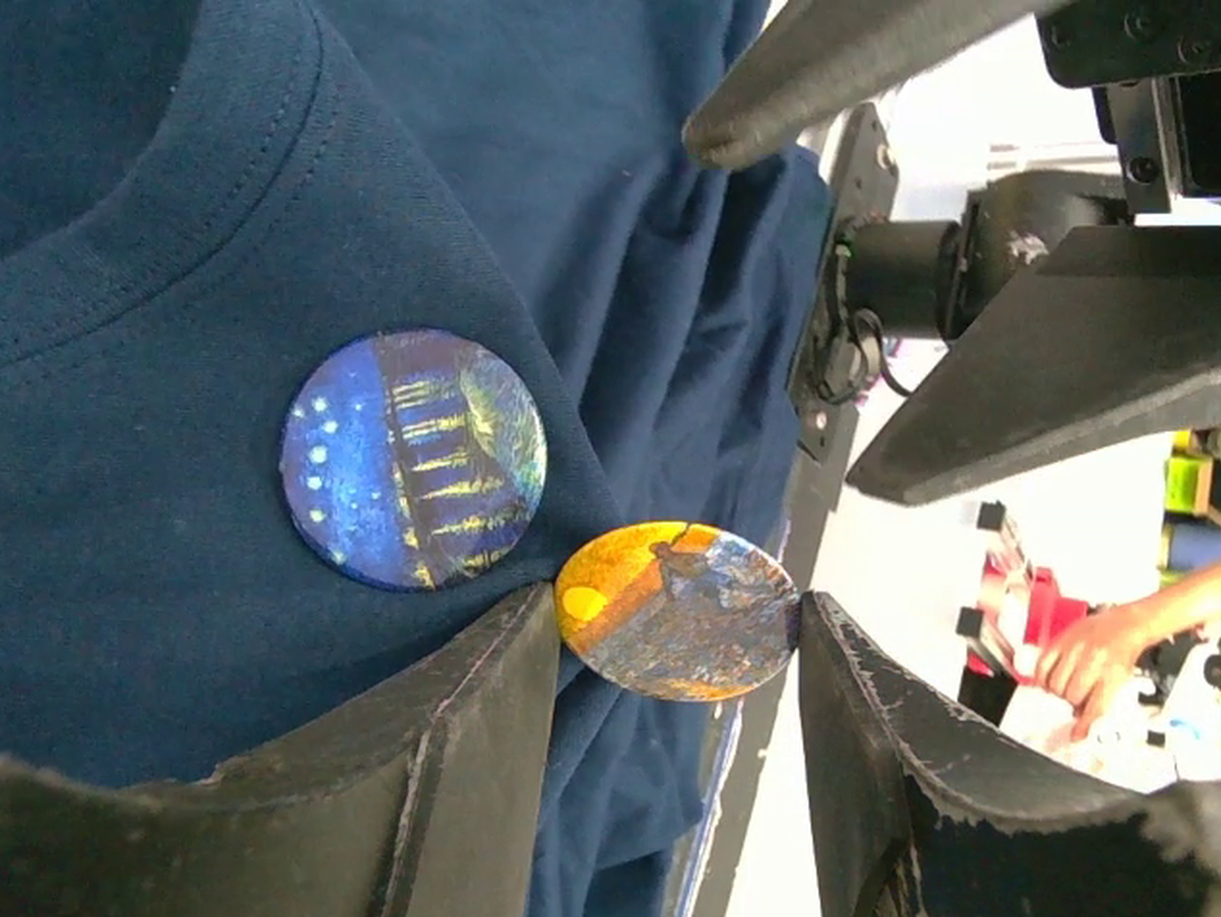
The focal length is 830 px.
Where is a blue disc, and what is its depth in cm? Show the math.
Pixel: (413, 451)
Endpoints: (282, 459), (545, 459)
Size in pixels = 545 - 282 = 263 px
Physical size ≈ 4.2 cm
Depth = focal length × physical size / size in pixels = 830 × 4.2 / 263 = 13.3 cm
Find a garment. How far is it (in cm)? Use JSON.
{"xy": [220, 183], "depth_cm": 12.0}
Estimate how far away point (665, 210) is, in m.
0.301
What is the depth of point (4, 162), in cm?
13.8
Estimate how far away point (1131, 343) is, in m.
0.128
